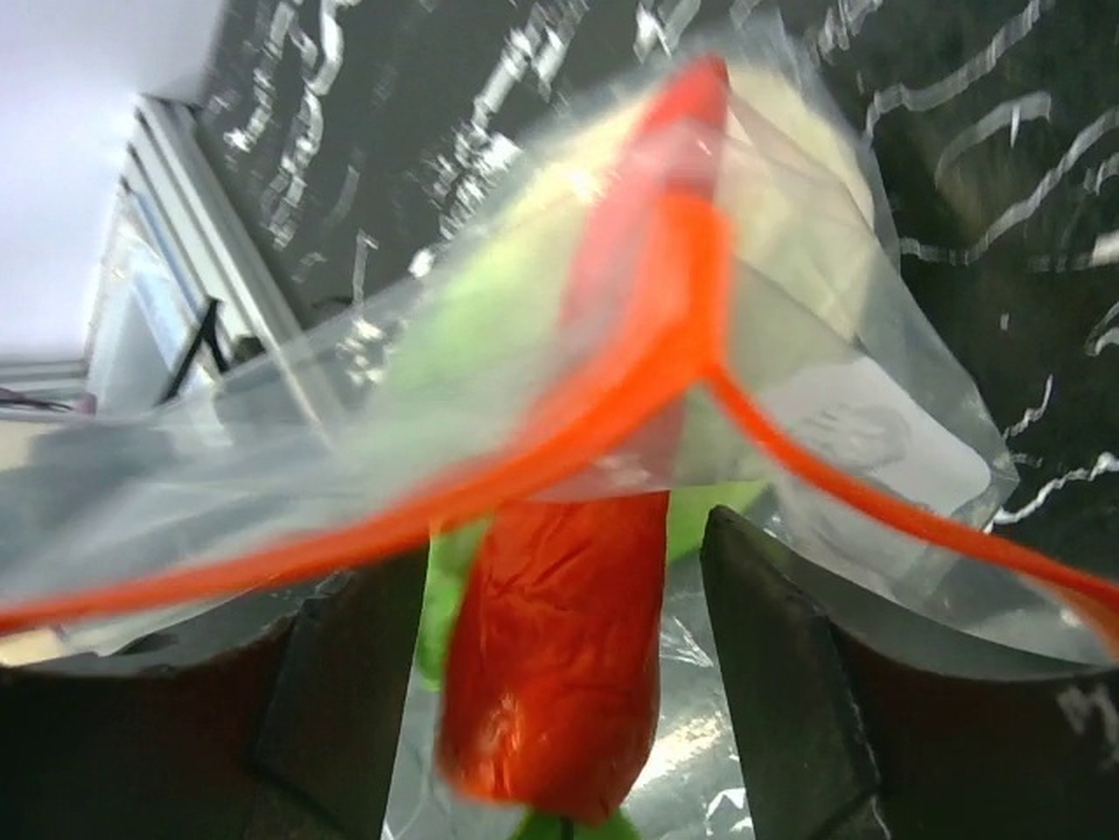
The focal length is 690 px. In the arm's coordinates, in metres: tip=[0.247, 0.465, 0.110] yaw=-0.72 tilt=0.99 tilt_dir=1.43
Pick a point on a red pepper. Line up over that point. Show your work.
Red pepper: at (553, 660)
Where the gripper would land: (558, 516)
Gap right in the picture ≈ 0.022 m
Gap up in the picture ≈ -0.017 m
Picture right, in the arm's axes = (cos(yaw), sin(yaw)) = (cos(-0.72), sin(-0.72)) = (0.752, -0.659)
Picture up, in the arm's axes = (-sin(yaw), cos(yaw)) = (0.659, 0.752)
Move = gap right · picture right + gap up · picture up = 0.022 · (0.752, -0.659) + (-0.017) · (0.659, 0.752) = (0.005, -0.027) m
New position = tip + move = (0.247, 0.465) + (0.005, -0.027) = (0.252, 0.438) m
Distance to move = √(0.005² + (-0.027)²) = 0.027 m
Lined up before moving (within 0.02 m)? 0.027 ≥ 0.02, so no
